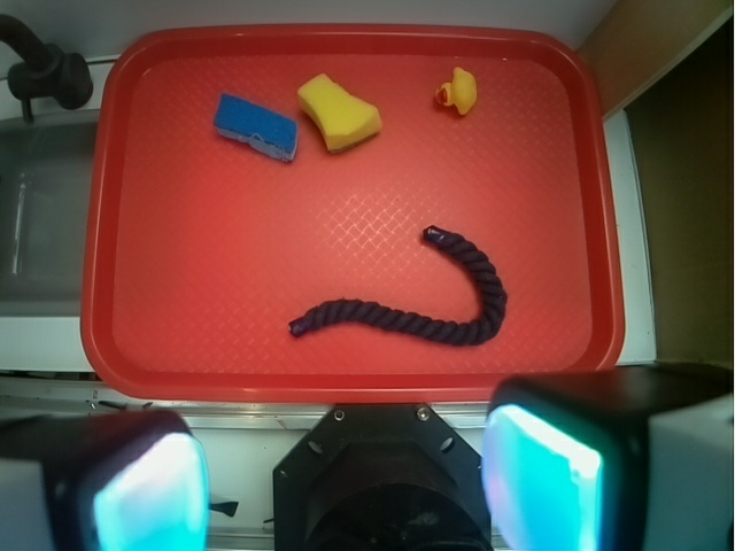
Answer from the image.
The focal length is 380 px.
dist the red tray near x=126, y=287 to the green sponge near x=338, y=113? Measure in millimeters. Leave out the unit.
209
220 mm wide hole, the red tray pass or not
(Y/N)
N
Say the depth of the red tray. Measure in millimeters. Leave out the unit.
288
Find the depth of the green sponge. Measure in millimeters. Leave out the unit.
271
